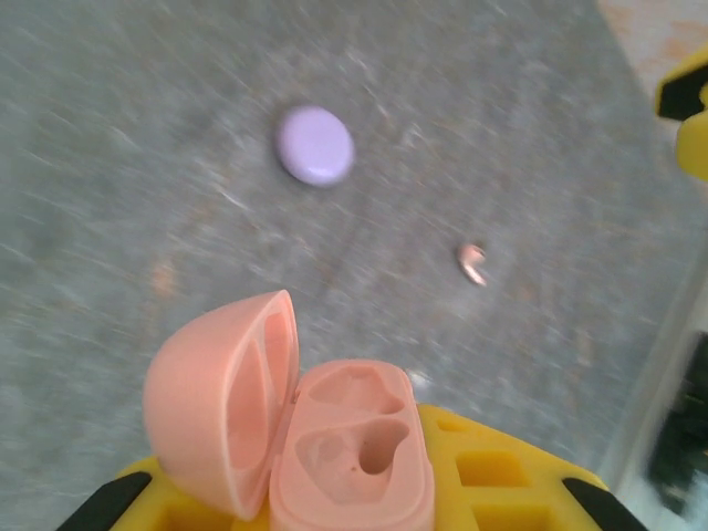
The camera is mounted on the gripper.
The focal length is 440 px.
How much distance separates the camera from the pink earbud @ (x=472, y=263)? 34.2 centimetres
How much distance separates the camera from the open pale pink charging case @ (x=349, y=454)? 6.5 centimetres
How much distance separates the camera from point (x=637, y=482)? 40.6 centimetres
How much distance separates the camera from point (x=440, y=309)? 32.2 centimetres
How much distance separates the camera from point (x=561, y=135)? 42.6 centimetres
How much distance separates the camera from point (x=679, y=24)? 51.2 centimetres
